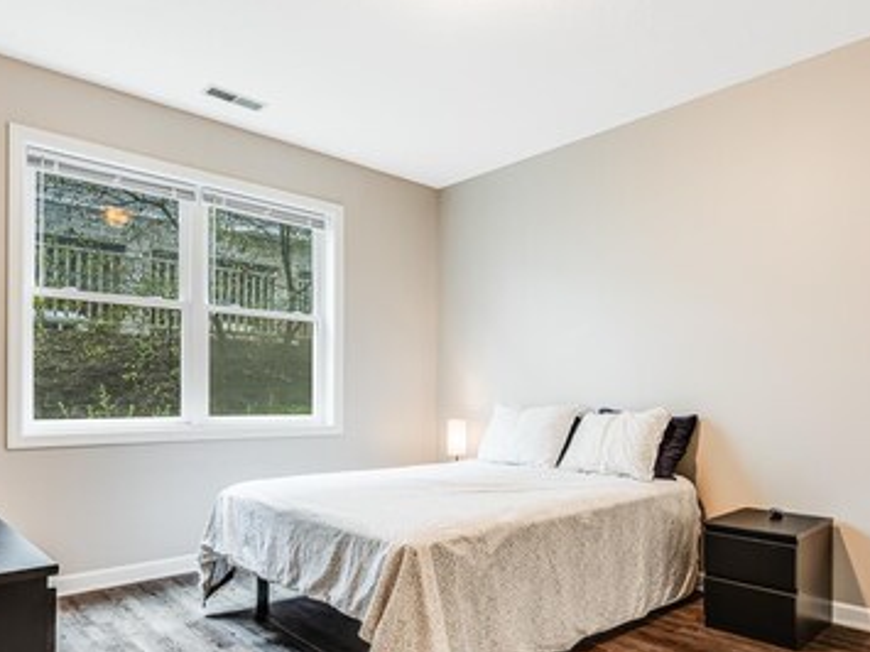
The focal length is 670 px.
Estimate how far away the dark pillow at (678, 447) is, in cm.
359.0
